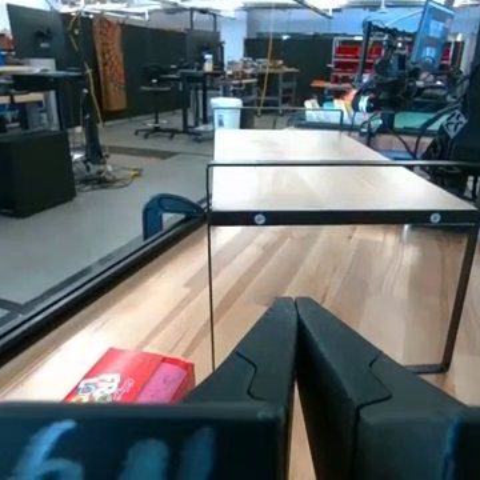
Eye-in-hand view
how far till the fingertips are even with the black frame bar at column 467, row 218
(in centimeters)
21 centimeters

Side of the black frame bar at column 467, row 218 with respect to the end effector: left or right?
right

